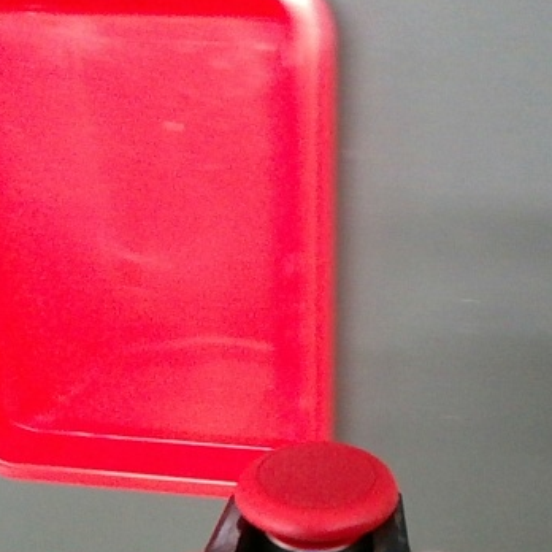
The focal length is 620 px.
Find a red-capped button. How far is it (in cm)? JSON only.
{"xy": [314, 497], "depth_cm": 13.7}
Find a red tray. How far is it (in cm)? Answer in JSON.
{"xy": [111, 203], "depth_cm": 38.6}
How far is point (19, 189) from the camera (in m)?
0.39
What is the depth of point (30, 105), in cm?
36.7
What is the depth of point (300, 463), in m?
0.15
